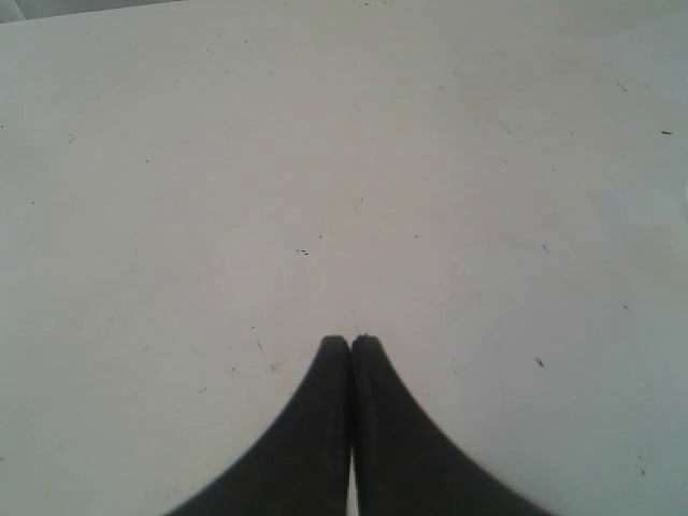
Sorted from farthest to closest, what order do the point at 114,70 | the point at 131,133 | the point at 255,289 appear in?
the point at 114,70, the point at 131,133, the point at 255,289

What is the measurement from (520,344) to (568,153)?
0.161m

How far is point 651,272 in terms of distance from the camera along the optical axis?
0.287 meters

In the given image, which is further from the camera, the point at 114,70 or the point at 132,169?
the point at 114,70

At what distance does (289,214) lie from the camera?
0.349 metres

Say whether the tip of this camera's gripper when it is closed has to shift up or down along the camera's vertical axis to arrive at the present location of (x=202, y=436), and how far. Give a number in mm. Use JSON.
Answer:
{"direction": "down", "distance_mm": 63}

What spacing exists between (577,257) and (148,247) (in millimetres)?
260

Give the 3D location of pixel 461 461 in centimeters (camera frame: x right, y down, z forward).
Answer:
(1.6, 3.1, 7.2)

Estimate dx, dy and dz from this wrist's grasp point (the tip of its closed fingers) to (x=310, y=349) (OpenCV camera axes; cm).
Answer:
(-1.9, 2.8, 15.5)

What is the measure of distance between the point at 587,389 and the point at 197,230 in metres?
0.243

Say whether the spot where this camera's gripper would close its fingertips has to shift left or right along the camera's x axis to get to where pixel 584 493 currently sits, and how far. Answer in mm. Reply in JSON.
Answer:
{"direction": "right", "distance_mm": 96}

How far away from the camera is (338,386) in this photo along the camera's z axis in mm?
92

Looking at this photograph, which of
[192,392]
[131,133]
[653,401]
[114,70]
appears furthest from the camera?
[114,70]

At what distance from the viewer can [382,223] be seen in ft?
1.098

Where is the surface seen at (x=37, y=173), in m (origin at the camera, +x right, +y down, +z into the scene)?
(-0.236, -0.047, 0.413)

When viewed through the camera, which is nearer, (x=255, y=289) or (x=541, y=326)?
(x=541, y=326)

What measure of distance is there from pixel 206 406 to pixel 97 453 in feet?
0.173

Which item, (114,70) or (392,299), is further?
(114,70)

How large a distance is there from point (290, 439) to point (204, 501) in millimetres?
18

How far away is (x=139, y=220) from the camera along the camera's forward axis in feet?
1.178

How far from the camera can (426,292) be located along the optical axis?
292 mm

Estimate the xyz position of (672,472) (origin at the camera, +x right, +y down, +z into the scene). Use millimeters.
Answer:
(135, 98, 219)

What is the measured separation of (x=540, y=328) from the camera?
0.270 m

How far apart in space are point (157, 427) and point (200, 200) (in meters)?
0.162

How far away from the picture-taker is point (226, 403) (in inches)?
10.21

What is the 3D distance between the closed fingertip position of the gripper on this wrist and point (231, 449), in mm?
151

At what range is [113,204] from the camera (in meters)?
0.375
